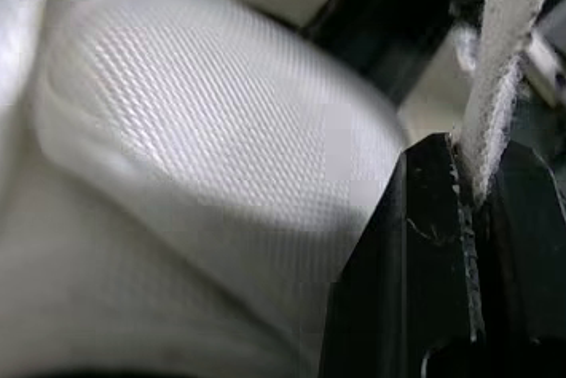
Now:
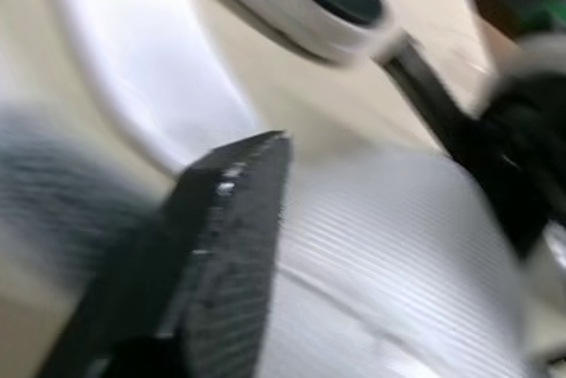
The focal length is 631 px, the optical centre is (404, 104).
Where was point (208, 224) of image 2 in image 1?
on the gripper
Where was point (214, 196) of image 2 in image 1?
on the gripper
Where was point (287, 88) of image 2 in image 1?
out of view
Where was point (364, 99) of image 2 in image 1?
out of view
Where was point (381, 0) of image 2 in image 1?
out of view
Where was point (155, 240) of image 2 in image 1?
on the gripper
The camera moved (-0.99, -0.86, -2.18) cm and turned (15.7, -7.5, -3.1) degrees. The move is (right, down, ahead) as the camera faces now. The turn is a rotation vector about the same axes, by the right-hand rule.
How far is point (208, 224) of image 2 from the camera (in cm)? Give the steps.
In image 1: it moves with the camera, so can't triangulate
Depth ≈ 6.6 cm
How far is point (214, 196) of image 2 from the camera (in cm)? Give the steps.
In image 1: it moves with the camera, so can't triangulate
Depth ≈ 7.0 cm
